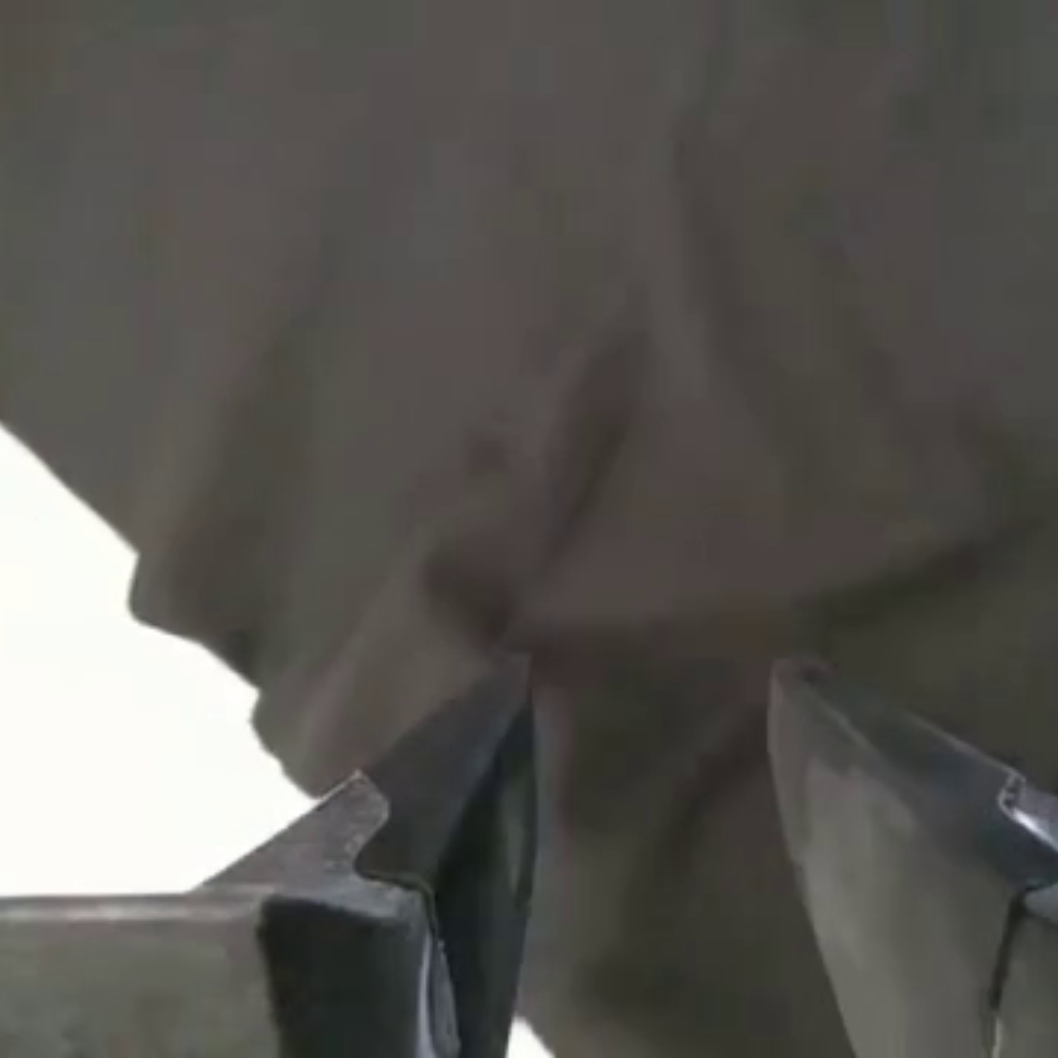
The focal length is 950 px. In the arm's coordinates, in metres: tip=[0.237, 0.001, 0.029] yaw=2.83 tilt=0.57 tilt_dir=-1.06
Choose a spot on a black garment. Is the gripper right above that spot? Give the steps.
Black garment: at (662, 339)
Going straight down, the gripper lands at: (721, 675)
Error right in the picture ~ -0.008 m
Error up in the picture ~ 0.048 m
Picture right, in the arm's axes = (cos(yaw), sin(yaw)) = (cos(2.83), sin(2.83)) = (-0.952, 0.307)
Picture up, in the arm's axes = (-sin(yaw), cos(yaw)) = (-0.307, -0.952)
Move = error right * picture right + error up * picture up = -0.008 * (-0.952, 0.307) + 0.048 * (-0.307, -0.952) = (-0.007, -0.048) m
Target = tip + move = (0.237, 0.001) + (-0.007, -0.048) = (0.230, -0.047) m
Length of the move = sqrt((-0.007)**2 + (-0.048)**2) = 0.049 m
Lined up (within 0.02 m)? 0.049 >= 0.02, so no
